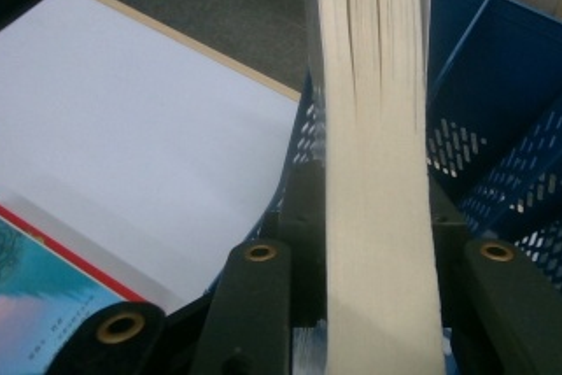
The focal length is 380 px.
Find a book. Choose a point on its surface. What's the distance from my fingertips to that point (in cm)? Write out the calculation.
Where the fingertips would meet: at (349, 187), depth ≈ 11.2 cm
Book: at (368, 272), depth ≈ 7.1 cm
Forward = object depth - fingertip depth = 7.1 - 11.2 = -4.1 cm
Right of the fingertips ≈ 0.0 cm
Down from the fingertips ≈ 1.4 cm
Straight-line distance = sqrt(forward^2 + right^2 + down^2) = sqrt((-4.1)^2 + 0.0^2 + 1.4^2) = 4.3 cm
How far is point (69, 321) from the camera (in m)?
0.353
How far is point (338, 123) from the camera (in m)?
0.077
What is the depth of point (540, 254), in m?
0.366
